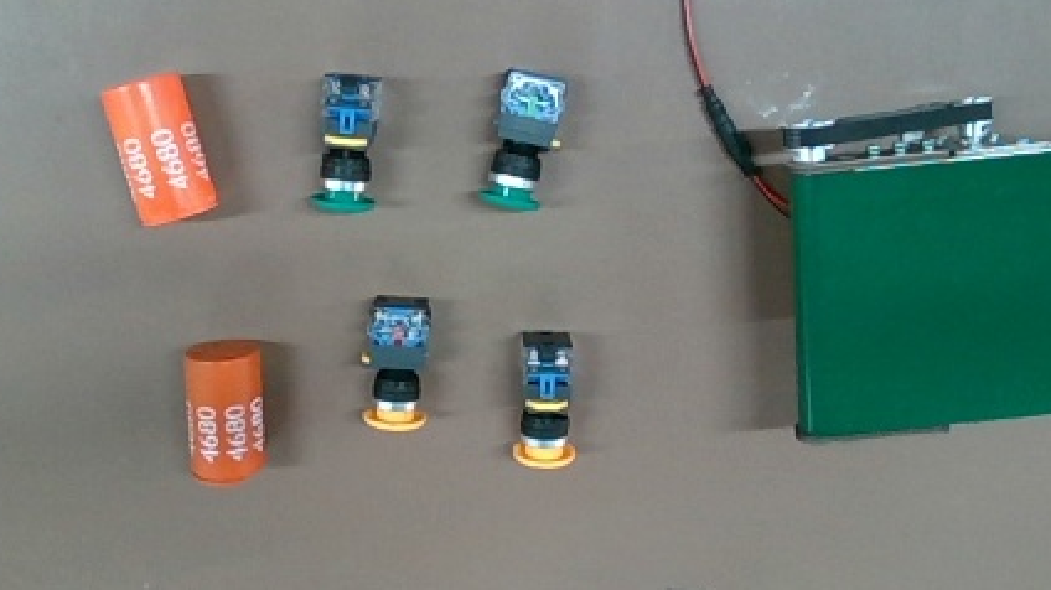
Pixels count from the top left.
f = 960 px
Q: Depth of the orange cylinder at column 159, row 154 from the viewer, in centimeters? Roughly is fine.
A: 54 centimeters or so.
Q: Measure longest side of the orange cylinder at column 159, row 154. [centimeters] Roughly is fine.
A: 8 centimeters or so.
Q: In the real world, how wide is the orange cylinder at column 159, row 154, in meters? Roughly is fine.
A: Somewhere near 0.04 meters.
